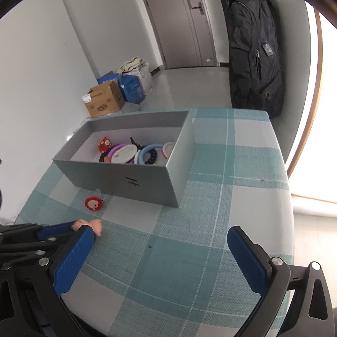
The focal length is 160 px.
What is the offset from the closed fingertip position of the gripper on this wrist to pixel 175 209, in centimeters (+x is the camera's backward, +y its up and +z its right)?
(-4.4, 0.2, 1.2)

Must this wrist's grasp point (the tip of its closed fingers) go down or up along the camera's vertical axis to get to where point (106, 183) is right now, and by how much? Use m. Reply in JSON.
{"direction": "up", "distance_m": 0.028}

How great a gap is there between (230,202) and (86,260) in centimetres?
17.4

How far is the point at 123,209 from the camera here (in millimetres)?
183

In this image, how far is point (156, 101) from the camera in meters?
1.395

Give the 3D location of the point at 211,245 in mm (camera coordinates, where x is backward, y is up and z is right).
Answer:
(-133, -72, 41)

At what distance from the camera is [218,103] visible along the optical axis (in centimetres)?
117.8

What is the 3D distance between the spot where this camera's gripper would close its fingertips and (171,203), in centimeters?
4.2

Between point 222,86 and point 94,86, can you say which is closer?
point 94,86

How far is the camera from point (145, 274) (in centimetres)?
12.6

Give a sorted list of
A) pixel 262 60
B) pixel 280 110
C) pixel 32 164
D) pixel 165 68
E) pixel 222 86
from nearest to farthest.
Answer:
pixel 262 60
pixel 280 110
pixel 32 164
pixel 222 86
pixel 165 68

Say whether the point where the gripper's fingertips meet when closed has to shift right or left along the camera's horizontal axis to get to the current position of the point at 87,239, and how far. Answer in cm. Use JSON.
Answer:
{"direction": "left", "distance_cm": 5.0}

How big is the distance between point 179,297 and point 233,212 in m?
0.098

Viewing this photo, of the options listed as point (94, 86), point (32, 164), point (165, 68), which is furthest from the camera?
point (165, 68)

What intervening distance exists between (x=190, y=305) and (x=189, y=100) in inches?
54.80

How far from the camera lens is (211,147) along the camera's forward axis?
0.737ft

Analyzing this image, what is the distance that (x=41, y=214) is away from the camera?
20.4 cm

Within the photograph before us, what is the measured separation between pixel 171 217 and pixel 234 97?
1.504ft

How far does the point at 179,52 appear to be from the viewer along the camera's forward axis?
1.988 metres

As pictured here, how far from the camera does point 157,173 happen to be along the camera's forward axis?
0.136 m

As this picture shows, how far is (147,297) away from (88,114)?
1.381 metres

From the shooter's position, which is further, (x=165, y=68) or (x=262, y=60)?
(x=165, y=68)

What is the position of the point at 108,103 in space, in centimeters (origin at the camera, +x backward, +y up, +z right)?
(-107.8, 50.0, -44.7)

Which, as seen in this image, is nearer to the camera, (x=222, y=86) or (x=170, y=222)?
(x=170, y=222)

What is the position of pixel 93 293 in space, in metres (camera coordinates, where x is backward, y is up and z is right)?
(-0.114, -0.128, -0.077)

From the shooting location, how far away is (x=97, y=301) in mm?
107

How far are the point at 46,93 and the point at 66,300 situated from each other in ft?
3.941
